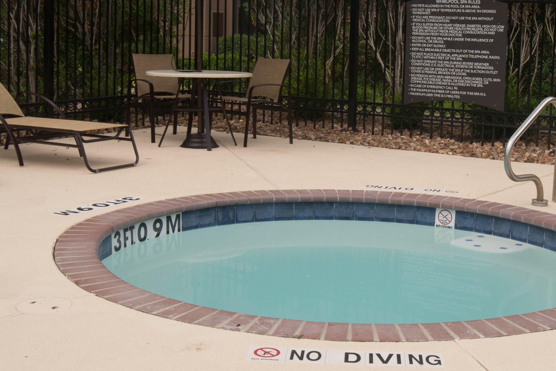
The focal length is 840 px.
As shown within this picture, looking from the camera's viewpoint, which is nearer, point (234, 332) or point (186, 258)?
point (234, 332)

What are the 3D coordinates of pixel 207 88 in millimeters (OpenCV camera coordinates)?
(-869, -1215, 10369)

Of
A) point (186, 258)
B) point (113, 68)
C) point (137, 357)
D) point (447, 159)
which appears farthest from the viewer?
point (113, 68)

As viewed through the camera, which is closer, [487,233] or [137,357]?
[137,357]

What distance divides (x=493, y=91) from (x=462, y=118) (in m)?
0.71

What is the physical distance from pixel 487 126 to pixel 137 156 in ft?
14.8

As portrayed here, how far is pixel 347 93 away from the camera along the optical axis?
1206 cm

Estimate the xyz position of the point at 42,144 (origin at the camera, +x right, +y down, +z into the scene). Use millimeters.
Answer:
(-2861, -520, 10422)

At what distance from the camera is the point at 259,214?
7.39 m

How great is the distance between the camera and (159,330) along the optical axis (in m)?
4.26

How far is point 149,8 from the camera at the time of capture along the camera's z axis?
1280cm

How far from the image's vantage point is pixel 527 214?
6.87 metres

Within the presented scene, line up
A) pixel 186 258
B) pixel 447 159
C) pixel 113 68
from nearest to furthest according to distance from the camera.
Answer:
1. pixel 186 258
2. pixel 447 159
3. pixel 113 68

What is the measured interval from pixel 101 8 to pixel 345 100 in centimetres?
376

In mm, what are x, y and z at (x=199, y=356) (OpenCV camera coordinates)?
(-351, 770, 3935)

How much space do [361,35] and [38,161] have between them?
4.95 metres

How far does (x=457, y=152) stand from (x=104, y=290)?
21.0 ft

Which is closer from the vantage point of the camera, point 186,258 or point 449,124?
point 186,258

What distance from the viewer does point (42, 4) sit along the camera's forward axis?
11504 millimetres

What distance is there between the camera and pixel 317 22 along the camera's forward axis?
12146mm

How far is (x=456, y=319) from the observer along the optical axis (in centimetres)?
539

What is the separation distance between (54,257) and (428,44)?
661cm

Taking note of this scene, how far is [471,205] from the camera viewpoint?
23.5ft
